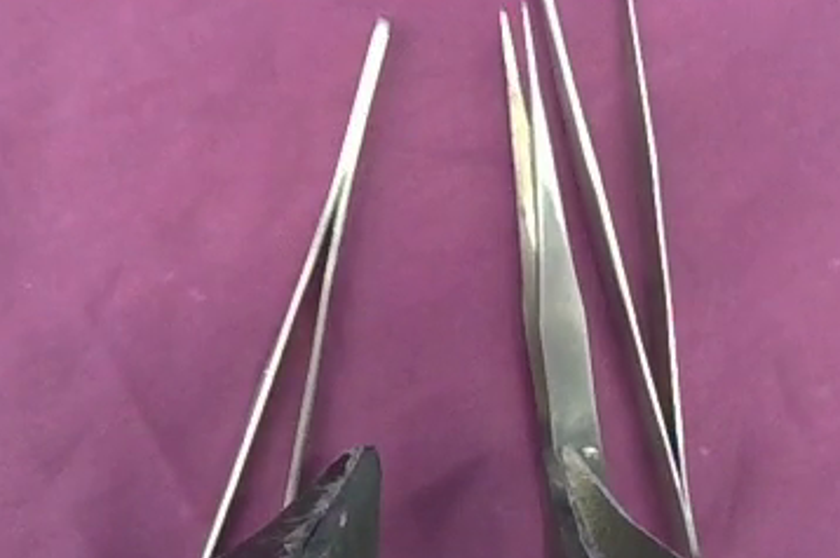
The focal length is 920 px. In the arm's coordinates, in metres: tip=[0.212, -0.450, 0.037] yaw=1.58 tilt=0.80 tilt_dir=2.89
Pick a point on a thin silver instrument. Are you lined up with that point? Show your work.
Thin silver instrument: at (322, 254)
Going straight down, the gripper lands at: (440, 437)
Gap right in the picture ≈ -0.021 m
Gap up in the picture ≈ 0.033 m
Picture right, in the arm's axes = (cos(yaw), sin(yaw)) = (cos(1.58), sin(1.58)) = (-0.009, 1.000)
Picture up, in the arm's axes = (-sin(yaw), cos(yaw)) = (-1.000, -0.009)
Move = gap right · picture right + gap up · picture up = -0.021 · (-0.009, 1.000) + 0.033 · (-1.000, -0.009) = (-0.033, -0.021) m
New position = tip + move = (0.212, -0.450) + (-0.033, -0.021) = (0.179, -0.471) m
Length of the move = √((-0.033)² + (-0.021)²) = 0.039 m
Lined up (within 0.02 m)? 0.039 ≥ 0.02, so no
